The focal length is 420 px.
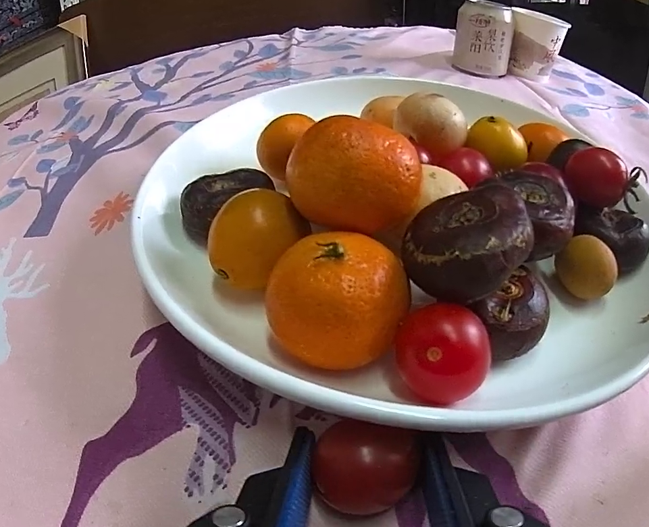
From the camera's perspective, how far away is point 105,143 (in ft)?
1.008

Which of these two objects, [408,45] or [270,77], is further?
[408,45]

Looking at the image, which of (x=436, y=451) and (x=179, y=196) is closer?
(x=436, y=451)

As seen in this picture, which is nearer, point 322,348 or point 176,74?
point 322,348

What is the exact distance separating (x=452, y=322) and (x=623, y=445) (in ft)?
0.285

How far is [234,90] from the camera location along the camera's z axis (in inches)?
14.93

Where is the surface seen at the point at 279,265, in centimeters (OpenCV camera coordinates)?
(-1.3, 0.0, 12.2)

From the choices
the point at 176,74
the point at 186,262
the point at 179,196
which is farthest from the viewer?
the point at 176,74

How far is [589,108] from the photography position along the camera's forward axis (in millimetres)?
352

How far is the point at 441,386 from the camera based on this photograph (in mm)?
104

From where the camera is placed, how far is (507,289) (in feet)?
0.422

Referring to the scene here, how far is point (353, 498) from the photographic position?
3.78 inches

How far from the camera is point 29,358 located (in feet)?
0.495

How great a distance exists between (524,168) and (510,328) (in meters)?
0.085

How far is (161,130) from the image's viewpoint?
301 mm

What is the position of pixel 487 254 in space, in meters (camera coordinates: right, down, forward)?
(0.043, -0.003, 0.105)

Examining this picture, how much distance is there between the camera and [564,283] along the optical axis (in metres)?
0.152

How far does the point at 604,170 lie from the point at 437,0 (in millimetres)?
1067

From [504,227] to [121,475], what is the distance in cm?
14.5

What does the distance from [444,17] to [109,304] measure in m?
1.159

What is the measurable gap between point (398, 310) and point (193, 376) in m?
0.080

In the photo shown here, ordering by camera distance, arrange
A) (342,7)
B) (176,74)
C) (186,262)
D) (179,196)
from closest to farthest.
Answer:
1. (186,262)
2. (179,196)
3. (176,74)
4. (342,7)

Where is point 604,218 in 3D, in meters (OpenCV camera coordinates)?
(0.127, -0.026, 0.161)
